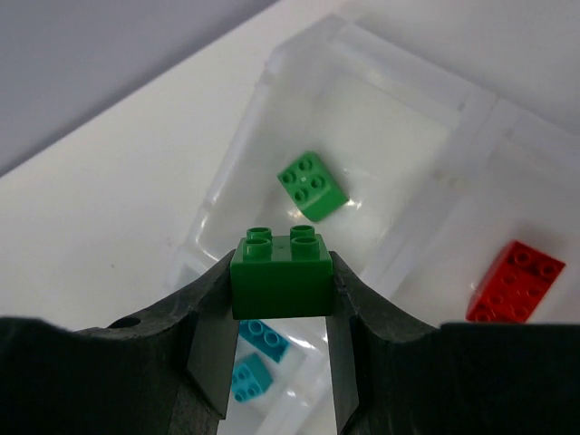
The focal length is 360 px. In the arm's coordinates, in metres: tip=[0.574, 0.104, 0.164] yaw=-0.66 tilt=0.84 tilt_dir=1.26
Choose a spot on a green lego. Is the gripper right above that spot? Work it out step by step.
Green lego: at (279, 272)
Going straight down, the gripper lands at: (284, 260)
Offset right in the picture: about 0.010 m
Offset up in the picture: about 0.003 m
Picture right, in the arm's axes = (cos(yaw), sin(yaw)) = (cos(-0.66), sin(-0.66)) = (0.790, -0.613)
Picture up, in the arm's axes = (-sin(yaw), cos(yaw)) = (0.613, 0.790)
Move = offset right * picture right + offset up * picture up = 0.010 * (0.790, -0.613) + 0.003 * (0.613, 0.790) = (0.010, -0.004) m
New position = tip + move = (0.574, 0.104) + (0.010, -0.004) = (0.584, 0.100) m
Length of the move = sqrt(0.010^2 + (-0.004)^2) = 0.011 m
Lined up (within 0.02 m)? 0.011 < 0.02, so yes
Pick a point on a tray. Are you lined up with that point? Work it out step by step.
Tray: at (471, 113)
Going straight down, the gripper lands at: (284, 260)
Offset right in the picture: about 0.075 m
Offset up in the picture: about 0.070 m
Picture right, in the arm's axes = (cos(yaw), sin(yaw)) = (cos(-0.66), sin(-0.66)) = (0.790, -0.613)
Picture up, in the arm's axes = (-sin(yaw), cos(yaw)) = (0.613, 0.790)
Move = offset right * picture right + offset up * picture up = 0.075 * (0.790, -0.613) + 0.070 * (0.613, 0.790) = (0.102, 0.009) m
New position = tip + move = (0.574, 0.104) + (0.102, 0.009) = (0.676, 0.113) m
Length of the move = sqrt(0.102^2 + 0.009^2) = 0.102 m
Lined up (within 0.02 m)? 0.102 >= 0.02, so no
